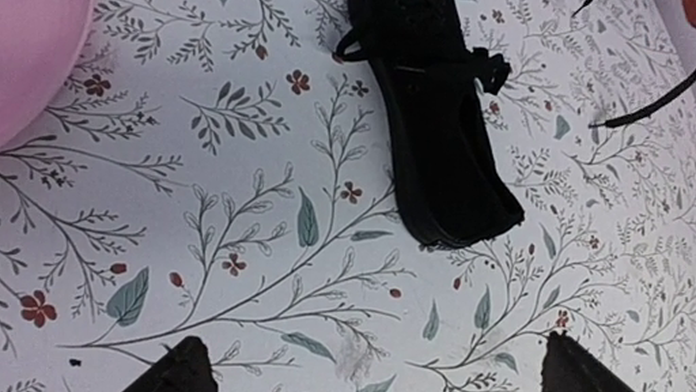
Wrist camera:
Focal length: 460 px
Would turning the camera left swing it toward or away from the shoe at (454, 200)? away from
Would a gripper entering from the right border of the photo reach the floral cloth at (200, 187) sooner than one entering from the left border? no
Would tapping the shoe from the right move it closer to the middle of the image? yes
